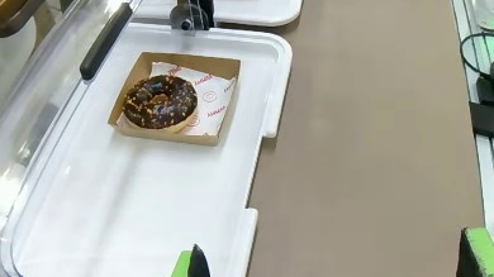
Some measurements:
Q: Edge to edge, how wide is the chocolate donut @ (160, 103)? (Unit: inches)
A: 3.6in
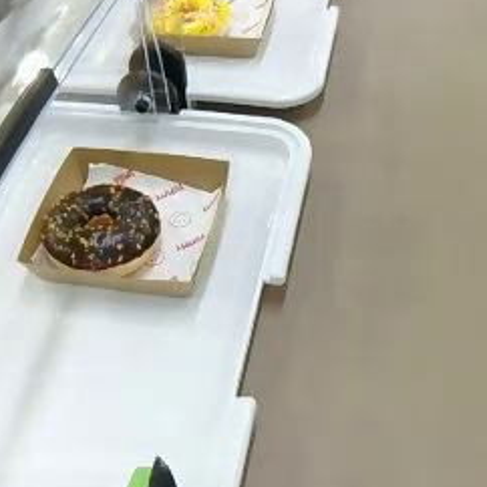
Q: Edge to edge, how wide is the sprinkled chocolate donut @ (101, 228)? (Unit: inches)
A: 3.6in
